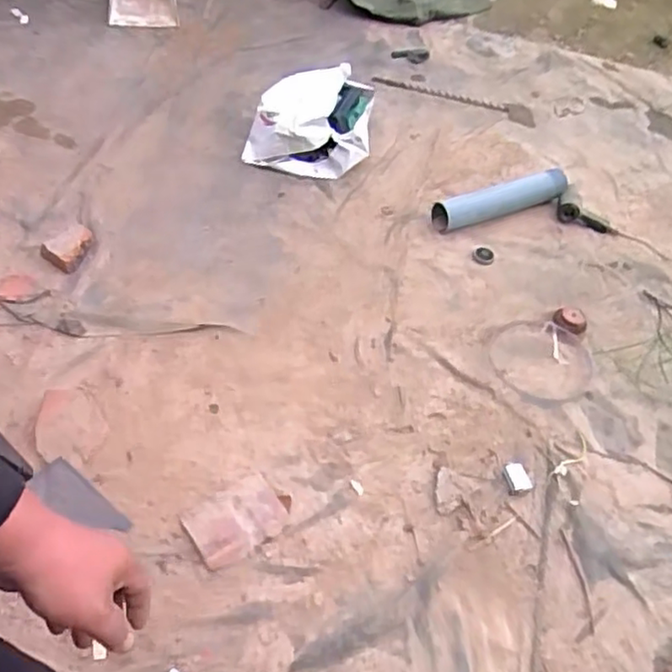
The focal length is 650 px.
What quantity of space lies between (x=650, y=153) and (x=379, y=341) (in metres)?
1.16

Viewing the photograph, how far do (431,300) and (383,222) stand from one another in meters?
0.27

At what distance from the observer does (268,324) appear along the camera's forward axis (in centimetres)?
153.7

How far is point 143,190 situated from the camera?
1615mm

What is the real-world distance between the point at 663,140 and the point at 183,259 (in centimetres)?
155.0

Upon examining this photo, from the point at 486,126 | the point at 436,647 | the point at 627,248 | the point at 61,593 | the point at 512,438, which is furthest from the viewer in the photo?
the point at 486,126

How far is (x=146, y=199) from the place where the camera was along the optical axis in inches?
62.65

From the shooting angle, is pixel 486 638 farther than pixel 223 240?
No

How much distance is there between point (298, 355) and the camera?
4.901 ft

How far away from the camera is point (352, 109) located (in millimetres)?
1766

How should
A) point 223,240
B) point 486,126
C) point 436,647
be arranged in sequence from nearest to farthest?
point 436,647
point 223,240
point 486,126

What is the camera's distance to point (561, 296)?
5.525 ft

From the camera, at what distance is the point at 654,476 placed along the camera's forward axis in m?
1.44

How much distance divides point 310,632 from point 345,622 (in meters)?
0.07

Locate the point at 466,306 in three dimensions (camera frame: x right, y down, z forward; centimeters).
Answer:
(32.8, -7.6, 166.3)

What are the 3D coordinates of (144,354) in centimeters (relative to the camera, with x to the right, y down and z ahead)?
(-44.4, 4.3, 148.1)

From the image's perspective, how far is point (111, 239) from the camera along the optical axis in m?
1.59

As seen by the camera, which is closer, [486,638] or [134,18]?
[486,638]

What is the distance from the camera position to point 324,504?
131.3 centimetres

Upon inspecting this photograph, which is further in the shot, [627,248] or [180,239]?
[627,248]

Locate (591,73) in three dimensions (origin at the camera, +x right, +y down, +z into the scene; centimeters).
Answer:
(84.6, -87.3, 217.6)

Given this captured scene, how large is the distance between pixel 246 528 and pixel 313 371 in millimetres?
383

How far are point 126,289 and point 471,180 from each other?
3.433 feet
